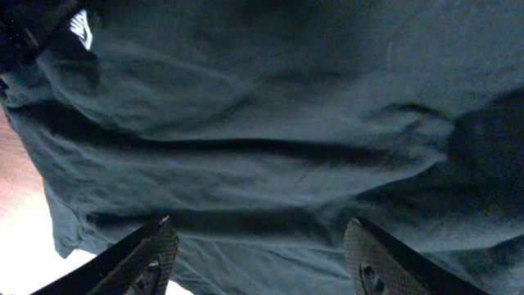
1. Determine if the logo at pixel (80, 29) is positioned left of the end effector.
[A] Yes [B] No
A
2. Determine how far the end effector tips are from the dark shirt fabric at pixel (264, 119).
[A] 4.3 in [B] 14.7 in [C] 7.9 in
A
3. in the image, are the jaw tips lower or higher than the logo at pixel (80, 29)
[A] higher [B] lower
B
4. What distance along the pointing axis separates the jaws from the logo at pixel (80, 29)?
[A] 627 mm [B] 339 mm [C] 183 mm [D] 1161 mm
C
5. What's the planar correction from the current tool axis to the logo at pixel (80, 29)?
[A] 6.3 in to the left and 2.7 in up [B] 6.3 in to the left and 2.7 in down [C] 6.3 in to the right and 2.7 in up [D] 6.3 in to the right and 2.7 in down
A
